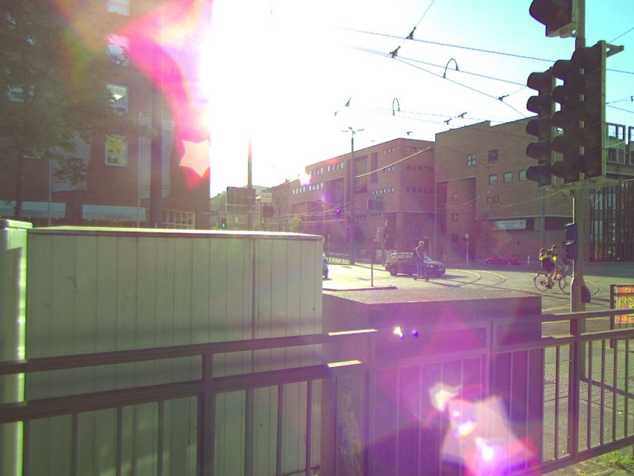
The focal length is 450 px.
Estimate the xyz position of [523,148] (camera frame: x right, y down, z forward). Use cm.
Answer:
(249, -104, 519)

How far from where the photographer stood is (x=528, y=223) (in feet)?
228

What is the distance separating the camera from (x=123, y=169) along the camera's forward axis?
2660 centimetres

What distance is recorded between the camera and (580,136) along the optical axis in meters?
4.50

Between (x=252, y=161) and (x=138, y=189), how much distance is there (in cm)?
1180

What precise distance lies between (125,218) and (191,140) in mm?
5801

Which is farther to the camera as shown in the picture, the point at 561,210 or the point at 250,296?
the point at 561,210

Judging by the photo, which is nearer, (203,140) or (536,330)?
(536,330)

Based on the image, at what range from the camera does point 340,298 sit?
13042mm

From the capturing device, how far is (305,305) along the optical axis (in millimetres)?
11995

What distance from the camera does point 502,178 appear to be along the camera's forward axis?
65.0m

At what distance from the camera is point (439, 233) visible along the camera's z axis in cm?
6981

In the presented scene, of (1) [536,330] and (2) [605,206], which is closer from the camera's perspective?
(1) [536,330]

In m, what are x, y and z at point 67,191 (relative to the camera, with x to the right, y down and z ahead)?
(-13.34, -2.41, 25.39)

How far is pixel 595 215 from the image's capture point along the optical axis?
61.6 m

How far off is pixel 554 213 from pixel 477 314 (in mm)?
59388

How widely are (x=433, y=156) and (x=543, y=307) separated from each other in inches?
2679

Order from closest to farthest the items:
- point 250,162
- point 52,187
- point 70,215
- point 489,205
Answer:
point 52,187
point 70,215
point 250,162
point 489,205

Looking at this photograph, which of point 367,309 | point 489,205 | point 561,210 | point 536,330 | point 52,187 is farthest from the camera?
point 489,205

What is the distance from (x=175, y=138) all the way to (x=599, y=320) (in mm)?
24696

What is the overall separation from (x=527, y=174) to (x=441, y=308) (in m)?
6.41

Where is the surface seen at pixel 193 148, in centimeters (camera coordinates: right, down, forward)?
(-746, -523, 2812)

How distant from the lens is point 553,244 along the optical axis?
59486 mm
